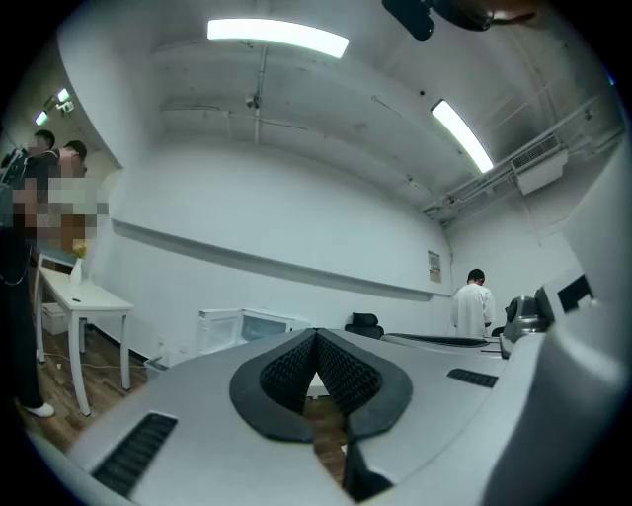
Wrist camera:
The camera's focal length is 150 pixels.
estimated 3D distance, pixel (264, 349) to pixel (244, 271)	159 cm
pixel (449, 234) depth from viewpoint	259 cm
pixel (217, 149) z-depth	157 cm
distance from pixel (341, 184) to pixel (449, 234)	268 cm
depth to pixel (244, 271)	148 cm
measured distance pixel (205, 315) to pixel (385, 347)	70 cm
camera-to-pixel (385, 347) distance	7 cm
